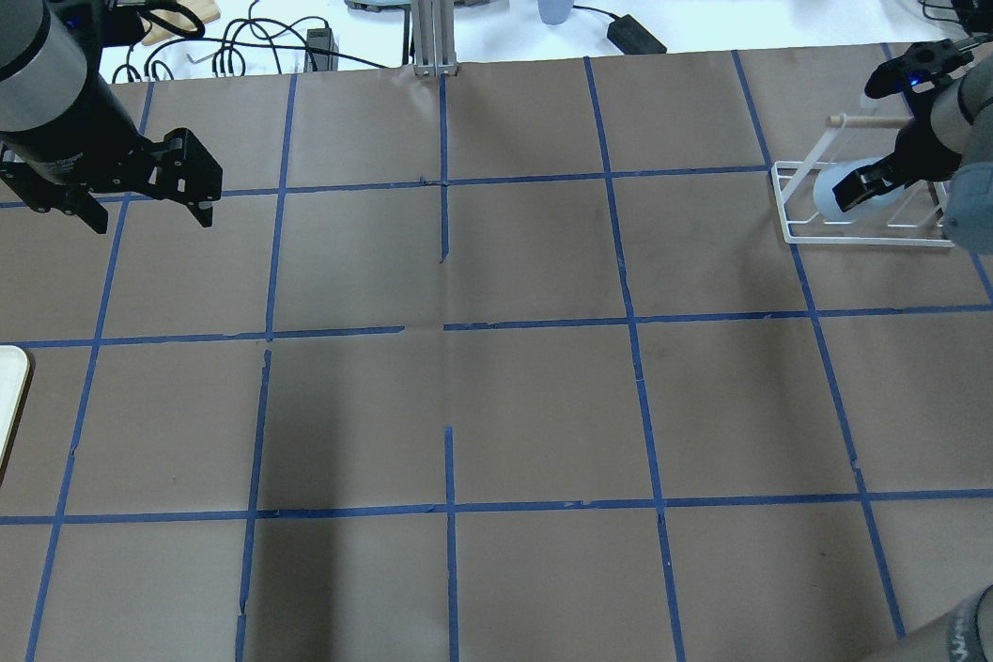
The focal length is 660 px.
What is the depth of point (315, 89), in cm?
108.0
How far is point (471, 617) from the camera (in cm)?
73.3
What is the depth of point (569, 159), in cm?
98.6
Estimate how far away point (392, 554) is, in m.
0.769
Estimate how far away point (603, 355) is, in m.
0.858
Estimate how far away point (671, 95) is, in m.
1.032
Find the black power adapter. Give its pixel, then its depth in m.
(626, 33), 1.164 m
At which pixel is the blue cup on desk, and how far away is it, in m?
(554, 12), 1.191 m
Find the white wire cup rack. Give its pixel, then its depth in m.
(838, 123), 0.778 m
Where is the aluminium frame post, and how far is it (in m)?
(434, 25), 0.977 m
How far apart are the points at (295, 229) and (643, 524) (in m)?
0.616
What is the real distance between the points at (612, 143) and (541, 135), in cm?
10.8
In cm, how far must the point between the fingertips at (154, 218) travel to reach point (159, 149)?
11.2
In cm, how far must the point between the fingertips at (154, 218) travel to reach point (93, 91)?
16.8
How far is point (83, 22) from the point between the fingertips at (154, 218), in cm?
16.9
